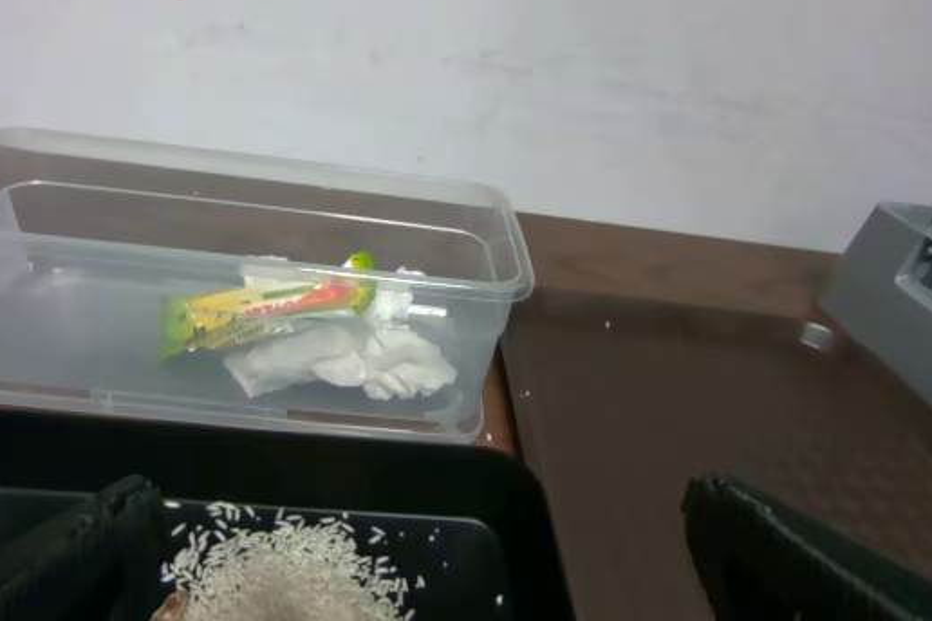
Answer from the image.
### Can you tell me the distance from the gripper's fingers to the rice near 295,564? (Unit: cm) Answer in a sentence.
The Euclidean distance from the gripper fingertips to the rice near 295,564 is 18.3 cm.

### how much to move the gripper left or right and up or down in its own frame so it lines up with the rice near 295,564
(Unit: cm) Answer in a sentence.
Aligning the claw with the rice near 295,564 in the end effector's frame takes 5.4 cm to the left and 14.1 cm down.

